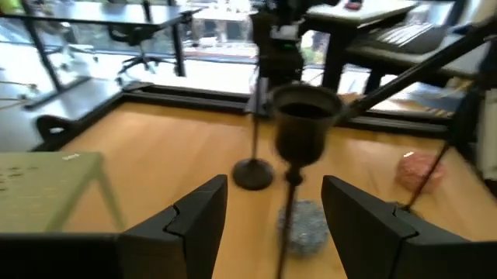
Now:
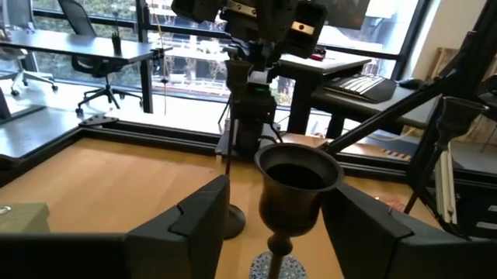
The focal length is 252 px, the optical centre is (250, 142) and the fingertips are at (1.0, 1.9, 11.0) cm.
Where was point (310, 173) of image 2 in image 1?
[318, 110]
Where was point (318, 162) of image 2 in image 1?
[324, 100]
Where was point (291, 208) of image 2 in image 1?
[301, 138]
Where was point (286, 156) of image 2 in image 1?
[297, 96]
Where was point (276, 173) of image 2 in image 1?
[287, 112]
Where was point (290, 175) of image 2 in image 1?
[301, 111]
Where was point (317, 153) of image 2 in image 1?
[322, 91]
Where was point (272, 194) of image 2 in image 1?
[285, 129]
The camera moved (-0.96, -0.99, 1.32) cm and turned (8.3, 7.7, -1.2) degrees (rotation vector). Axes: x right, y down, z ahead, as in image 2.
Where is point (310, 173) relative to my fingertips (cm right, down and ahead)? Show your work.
Same point in image 1: (318, 110)
Lens distortion: small
Corrected for the turn = (318, 110) rotated by (-8.3, -7.7, 1.2) degrees = (283, 148)
Disparity in x = 283 - 310 = -27 px
Pixels from centre = 283 - 250 = 33 px
Depth = (focal length * move right - pixels from centre * move ahead) / disparity = (252 * (-0.96) - 33 * 1.32) / (-27) = (-241.92 - 43.56) / (-27) = -285.48 / (-27) = 10.6 cm
Right of the camera = (x - centre x) * depth / focal length = (310 - 250) * 10.6 / 252 = 2.5 cm
Down from the camera = (y - centre y) * depth / focal length = (173 - 142) * 10.6 / 252 = 1.3 cm
Offset = (right, down, depth) - fingertips = (2.5, 1.3, 10.6) - (1.0, 1.9, 11.0) = (1.5, -0.6, -0.4) cm
Between the fingers? yes
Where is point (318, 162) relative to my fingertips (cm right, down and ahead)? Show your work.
Same point in image 1: (324, 100)
Lens distortion: small
Corrected for the turn = (324, 100) rotated by (-8.3, -7.7, 1.2) degrees = (288, 139)
Disparity in x = 288 - 318 = -30 px
Pixels from centre = 288 - 250 = 38 px
Depth = (focal length * move right - pixels from centre * move ahead) / disparity = (252 * (-0.96) - 38 * 1.32) / (-30) = (-241.92 - 50.16) / (-30) = -292.08 / (-30) = 9.7 cm
Right of the camera = (x - centre x) * depth / focal length = (318 - 250) * 9.7 / 252 = 2.6 cm
Down from the camera = (y - centre y) * depth / focal length = (162 - 142) * 9.7 / 252 = 0.8 cm
Offset = (right, down, depth) - fingertips = (2.6, 0.8, 9.7) - (1.0, 1.9, 11.0) = (1.6, -1.1, -1.3) cm
Between the fingers? maybe
